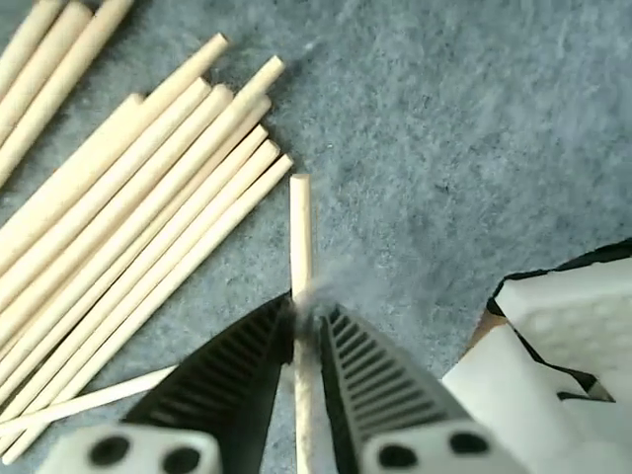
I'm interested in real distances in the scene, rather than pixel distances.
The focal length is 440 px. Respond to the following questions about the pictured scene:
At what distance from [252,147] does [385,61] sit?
45 mm

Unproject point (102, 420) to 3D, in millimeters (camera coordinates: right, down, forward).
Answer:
(-91, 78, 190)

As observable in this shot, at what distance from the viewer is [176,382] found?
92 millimetres

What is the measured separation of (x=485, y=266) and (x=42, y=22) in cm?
15.1

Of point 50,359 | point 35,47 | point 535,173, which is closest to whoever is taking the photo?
point 35,47

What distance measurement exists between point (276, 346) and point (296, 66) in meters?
0.077

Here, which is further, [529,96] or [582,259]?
[582,259]

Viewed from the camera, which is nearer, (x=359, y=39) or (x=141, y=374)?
(x=359, y=39)

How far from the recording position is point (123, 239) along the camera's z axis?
0.144 meters

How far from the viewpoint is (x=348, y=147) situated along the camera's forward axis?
0.137 m

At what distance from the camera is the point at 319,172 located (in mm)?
140

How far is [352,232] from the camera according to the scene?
15.1 centimetres

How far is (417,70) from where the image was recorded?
12.7 cm

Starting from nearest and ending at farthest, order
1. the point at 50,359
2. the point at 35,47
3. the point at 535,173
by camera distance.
the point at 35,47
the point at 535,173
the point at 50,359

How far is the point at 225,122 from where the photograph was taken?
0.417 feet

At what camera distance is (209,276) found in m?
0.158

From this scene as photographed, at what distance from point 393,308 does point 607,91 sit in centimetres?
9.6

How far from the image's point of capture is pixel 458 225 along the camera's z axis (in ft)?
0.491

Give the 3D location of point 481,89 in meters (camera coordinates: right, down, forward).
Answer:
(0.048, -0.043, 0.130)

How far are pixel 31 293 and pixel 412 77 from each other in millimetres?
146

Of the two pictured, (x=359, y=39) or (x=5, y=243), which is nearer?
(x=359, y=39)

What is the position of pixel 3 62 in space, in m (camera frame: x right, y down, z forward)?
(-0.084, -0.047, 0.119)

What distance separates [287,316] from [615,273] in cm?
11.5
